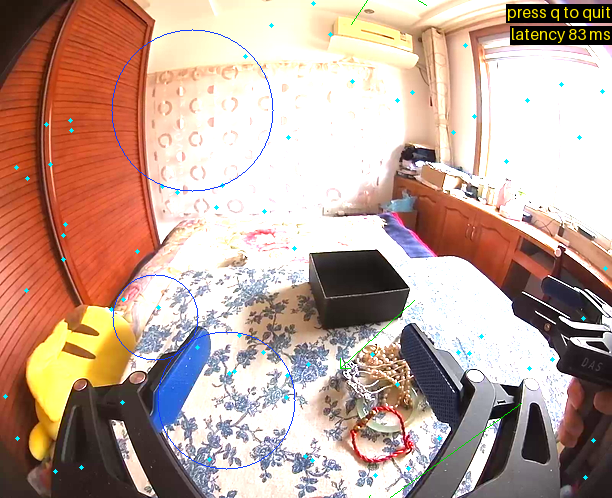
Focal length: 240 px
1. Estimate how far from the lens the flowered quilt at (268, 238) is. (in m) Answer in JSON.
{"result_m": 1.29}
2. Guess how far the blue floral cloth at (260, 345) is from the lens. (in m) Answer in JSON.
{"result_m": 0.29}
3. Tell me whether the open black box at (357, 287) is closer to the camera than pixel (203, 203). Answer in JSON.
{"result": true}
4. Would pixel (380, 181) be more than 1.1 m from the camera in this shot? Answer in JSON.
{"result": true}
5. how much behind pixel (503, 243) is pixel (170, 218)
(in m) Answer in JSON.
{"result_m": 0.98}
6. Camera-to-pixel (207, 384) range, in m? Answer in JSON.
{"result_m": 0.23}
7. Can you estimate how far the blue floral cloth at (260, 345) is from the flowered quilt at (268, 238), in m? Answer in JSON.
{"result_m": 1.04}
